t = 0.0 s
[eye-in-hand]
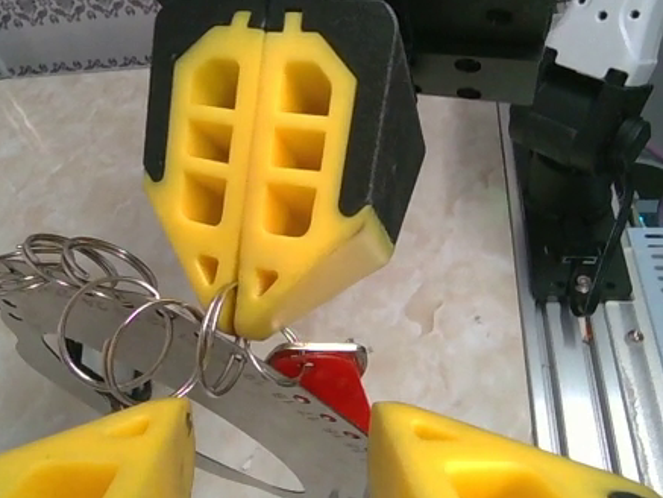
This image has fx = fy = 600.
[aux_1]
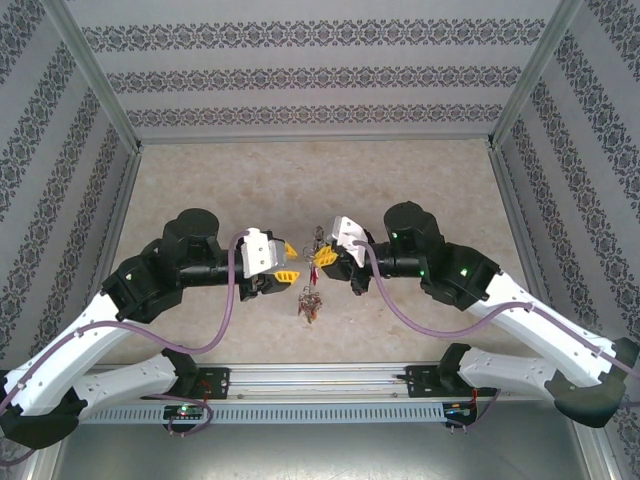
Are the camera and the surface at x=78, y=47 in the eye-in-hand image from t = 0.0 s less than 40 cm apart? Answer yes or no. no
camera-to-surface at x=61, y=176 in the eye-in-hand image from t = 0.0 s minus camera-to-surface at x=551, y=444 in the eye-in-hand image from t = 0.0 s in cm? 23.2
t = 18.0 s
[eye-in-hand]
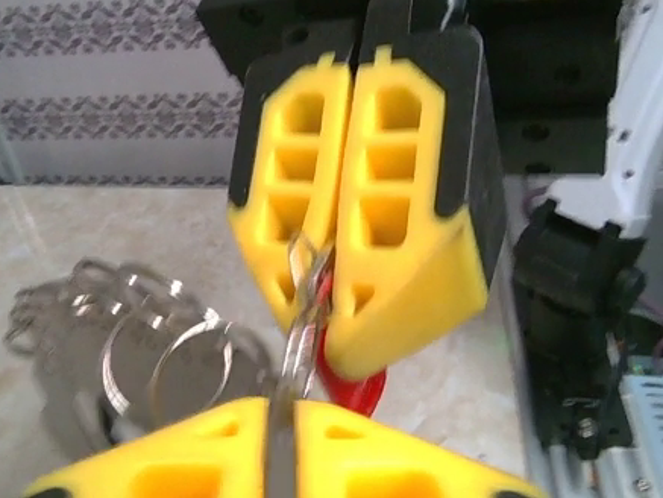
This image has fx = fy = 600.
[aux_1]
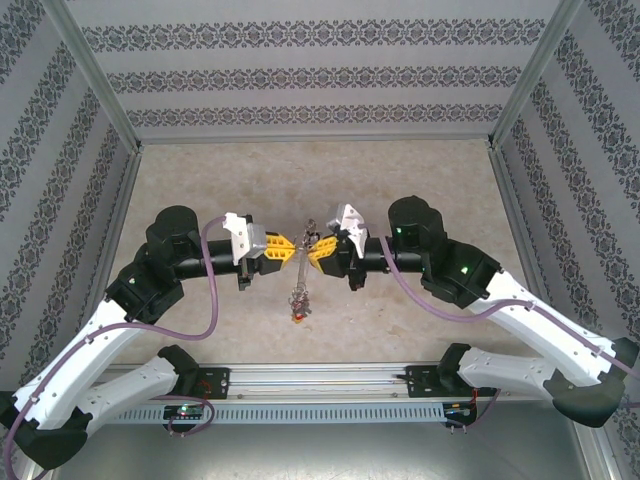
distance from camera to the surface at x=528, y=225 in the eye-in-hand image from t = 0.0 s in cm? 52.1
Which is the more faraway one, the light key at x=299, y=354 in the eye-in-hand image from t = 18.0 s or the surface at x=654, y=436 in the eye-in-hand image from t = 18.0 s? surface at x=654, y=436 in the eye-in-hand image from t = 18.0 s
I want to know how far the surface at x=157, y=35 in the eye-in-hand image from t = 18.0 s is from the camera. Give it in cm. 74.4
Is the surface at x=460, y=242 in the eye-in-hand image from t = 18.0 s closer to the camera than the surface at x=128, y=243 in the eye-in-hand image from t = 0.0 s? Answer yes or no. yes
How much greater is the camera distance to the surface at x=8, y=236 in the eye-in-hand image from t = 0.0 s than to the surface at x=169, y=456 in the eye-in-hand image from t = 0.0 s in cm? 53.0
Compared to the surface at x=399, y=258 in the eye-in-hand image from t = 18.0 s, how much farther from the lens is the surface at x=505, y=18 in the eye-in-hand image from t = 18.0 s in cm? 2.9
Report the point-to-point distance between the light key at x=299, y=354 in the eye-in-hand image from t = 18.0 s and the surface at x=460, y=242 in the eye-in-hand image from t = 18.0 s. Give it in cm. 3.7
